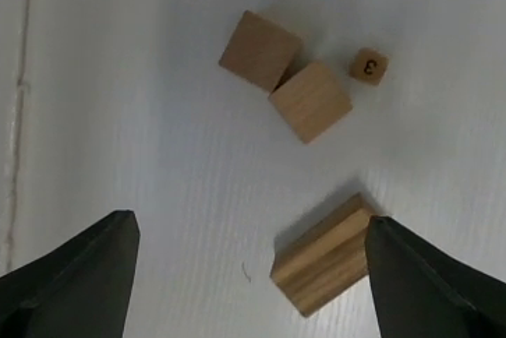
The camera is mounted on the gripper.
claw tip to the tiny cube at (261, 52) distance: 0.131 m
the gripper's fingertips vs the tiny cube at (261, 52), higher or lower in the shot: lower
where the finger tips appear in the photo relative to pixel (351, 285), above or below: above
